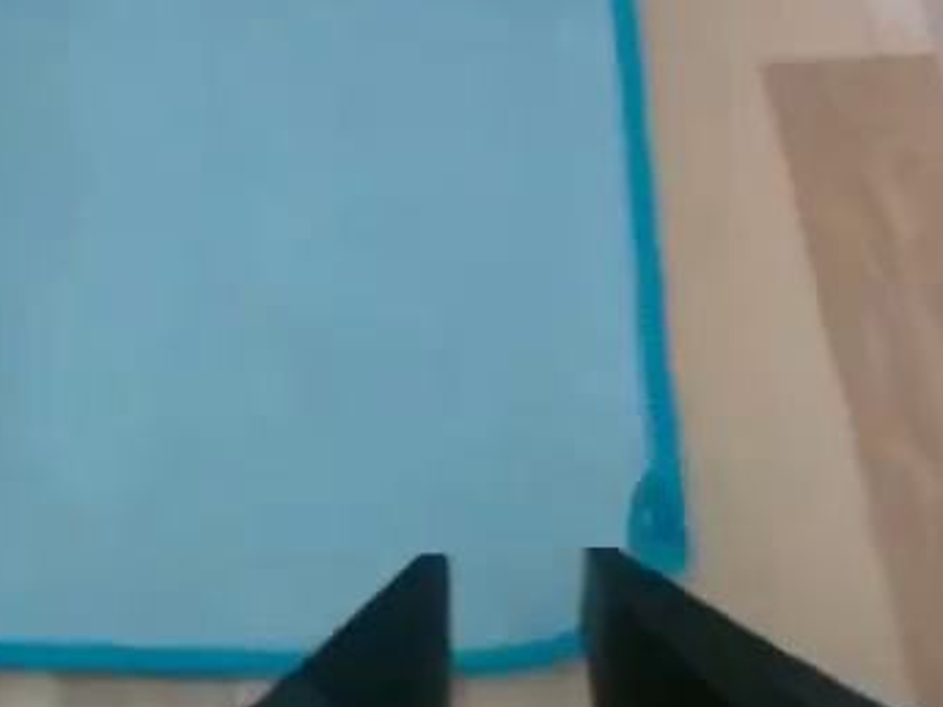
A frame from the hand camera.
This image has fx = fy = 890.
Prompt: Do I correct left or right to get aligned with the blue cloth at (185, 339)?
1) left
2) right
Response: 1

Prompt: Along the line the hand is pointing, how far ahead of the fingertips does the blue cloth lie?
1) 151 mm
2) 100 mm
Response: 2

